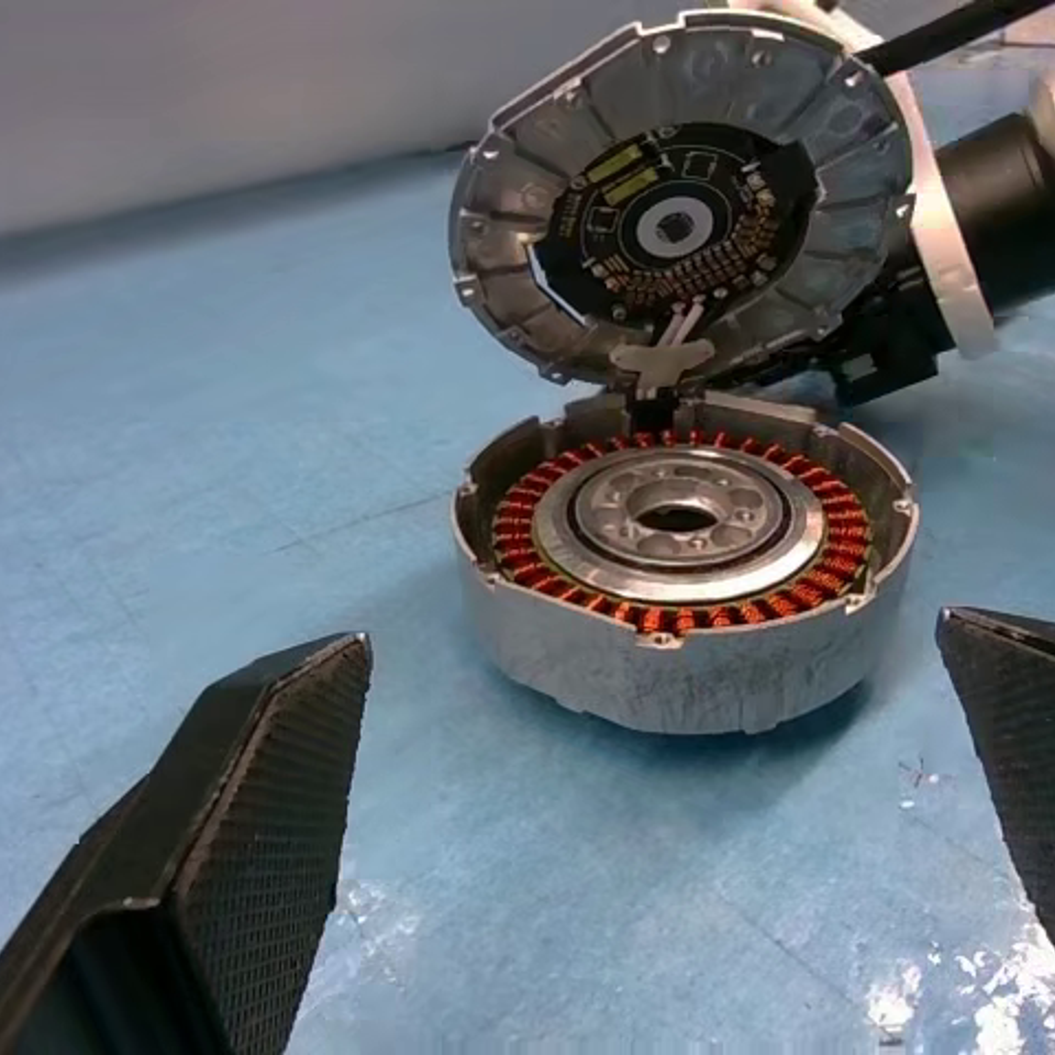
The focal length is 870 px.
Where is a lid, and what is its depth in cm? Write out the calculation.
Position in the image: (675, 209)
Edge pixels: (455, 285), (900, 115)
Size in pixels = √((900 - 455)² + (285 - 115)²) = 476 px
Actual size ≈ 9.4 cm
Depth = focal length · actual size / size in pixels = 870 · 9.4 / 476 = 17.2 cm
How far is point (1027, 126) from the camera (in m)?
0.219
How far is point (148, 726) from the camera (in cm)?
17.5
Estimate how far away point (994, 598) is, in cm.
20.1
